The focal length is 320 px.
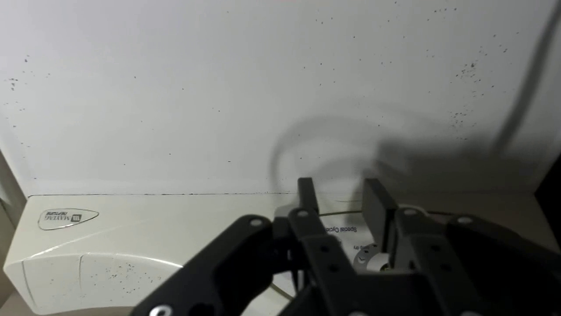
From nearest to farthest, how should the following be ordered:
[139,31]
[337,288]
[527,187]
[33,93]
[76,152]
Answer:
1. [337,288]
2. [139,31]
3. [33,93]
4. [76,152]
5. [527,187]

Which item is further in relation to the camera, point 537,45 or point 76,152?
point 76,152

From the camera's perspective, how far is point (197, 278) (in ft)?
0.299

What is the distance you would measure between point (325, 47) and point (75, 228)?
34.4 cm

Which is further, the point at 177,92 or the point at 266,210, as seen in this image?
the point at 266,210

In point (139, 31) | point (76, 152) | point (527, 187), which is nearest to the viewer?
point (139, 31)

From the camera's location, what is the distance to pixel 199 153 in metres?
0.374

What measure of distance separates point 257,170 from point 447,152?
0.235 metres

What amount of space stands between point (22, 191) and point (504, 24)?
0.575 meters

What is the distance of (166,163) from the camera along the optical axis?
0.378 metres

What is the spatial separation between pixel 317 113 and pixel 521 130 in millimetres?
250

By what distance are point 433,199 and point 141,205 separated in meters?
0.376

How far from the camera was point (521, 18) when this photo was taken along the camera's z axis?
0.311 meters

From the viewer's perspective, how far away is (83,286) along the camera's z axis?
388 mm

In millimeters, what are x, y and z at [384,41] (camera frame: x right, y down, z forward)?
(100, -116, 316)

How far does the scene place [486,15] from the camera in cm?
30.8

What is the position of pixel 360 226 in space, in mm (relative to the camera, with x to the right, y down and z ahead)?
(96, 83, 400)

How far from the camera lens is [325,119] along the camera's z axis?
36.0 centimetres

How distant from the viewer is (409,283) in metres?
0.092

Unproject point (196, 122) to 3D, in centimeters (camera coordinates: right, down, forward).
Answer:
(-9.4, -4.0, 35.2)

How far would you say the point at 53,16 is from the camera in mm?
288

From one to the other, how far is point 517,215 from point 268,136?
34.5cm

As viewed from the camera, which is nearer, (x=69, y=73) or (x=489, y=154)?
(x=69, y=73)
